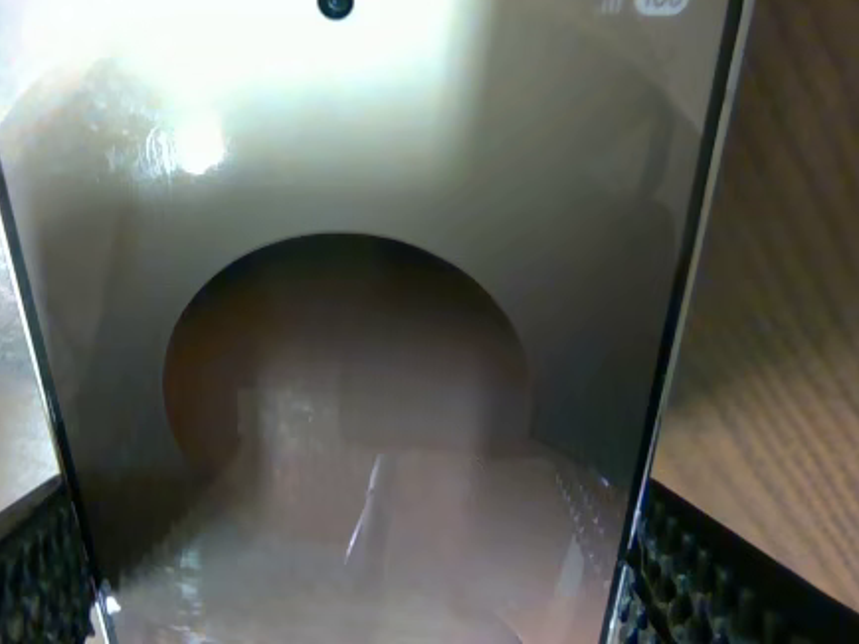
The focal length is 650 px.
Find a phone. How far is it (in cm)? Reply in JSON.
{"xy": [353, 149], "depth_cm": 7.1}
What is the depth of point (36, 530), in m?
0.081
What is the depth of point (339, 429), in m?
0.086
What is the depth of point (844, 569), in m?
0.127
